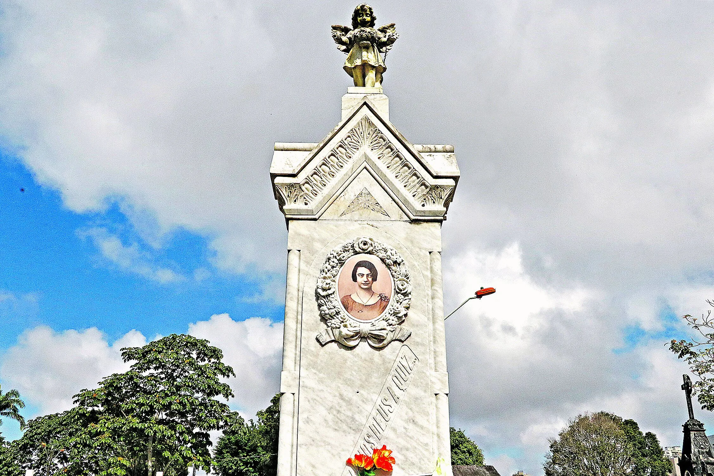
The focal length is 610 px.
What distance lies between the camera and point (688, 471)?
65.7 feet

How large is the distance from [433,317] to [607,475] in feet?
170

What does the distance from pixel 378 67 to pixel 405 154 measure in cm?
240

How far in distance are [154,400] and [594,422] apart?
137 feet

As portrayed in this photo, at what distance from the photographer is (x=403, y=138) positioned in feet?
39.7

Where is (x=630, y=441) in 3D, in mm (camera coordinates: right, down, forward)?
(32364, 24090, 71688)

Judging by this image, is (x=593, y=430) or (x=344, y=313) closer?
(x=344, y=313)

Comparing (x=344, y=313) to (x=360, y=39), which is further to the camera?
(x=360, y=39)

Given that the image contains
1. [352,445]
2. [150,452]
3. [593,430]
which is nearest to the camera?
[352,445]

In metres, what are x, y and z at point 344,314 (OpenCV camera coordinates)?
(-0.22, 1.35, 10.66)

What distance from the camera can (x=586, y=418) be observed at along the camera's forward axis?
58.9 metres

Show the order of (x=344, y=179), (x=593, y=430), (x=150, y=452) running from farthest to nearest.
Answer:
(x=593, y=430), (x=150, y=452), (x=344, y=179)

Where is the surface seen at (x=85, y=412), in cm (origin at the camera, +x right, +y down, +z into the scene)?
(-1739, 1116, 3884)

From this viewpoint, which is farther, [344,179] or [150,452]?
[150,452]

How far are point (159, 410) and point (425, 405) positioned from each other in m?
32.1

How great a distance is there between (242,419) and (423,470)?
3205 cm

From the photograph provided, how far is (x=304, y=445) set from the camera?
9.84 meters

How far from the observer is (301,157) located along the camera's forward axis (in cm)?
1196

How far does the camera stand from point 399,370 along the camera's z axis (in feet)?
34.1

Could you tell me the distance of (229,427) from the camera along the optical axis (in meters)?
38.7

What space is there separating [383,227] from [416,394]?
10.3 ft

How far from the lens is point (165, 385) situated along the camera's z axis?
3822 cm

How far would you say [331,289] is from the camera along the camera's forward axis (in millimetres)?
10805
